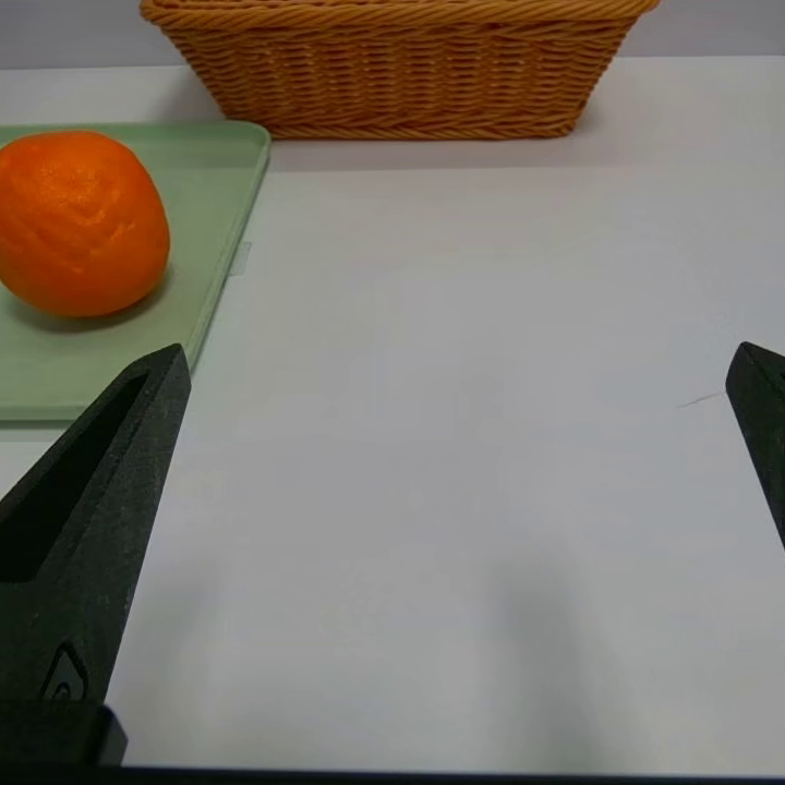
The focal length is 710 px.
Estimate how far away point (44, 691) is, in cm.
6.9
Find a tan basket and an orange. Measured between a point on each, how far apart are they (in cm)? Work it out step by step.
Tan basket: at (328, 69), depth: about 40.7 cm
Orange: at (71, 214), depth: about 26.4 cm
Offset in the image plane: about 14.7 cm
Depth offset = 40.7 - 26.4 = 14.3 cm
Total distance = sqrt(offset in the image plane^2 + depth offset^2) = sqrt(14.7^2 + 14.3^2) = 20.5 cm
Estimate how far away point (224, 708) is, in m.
0.18
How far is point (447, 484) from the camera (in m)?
0.23
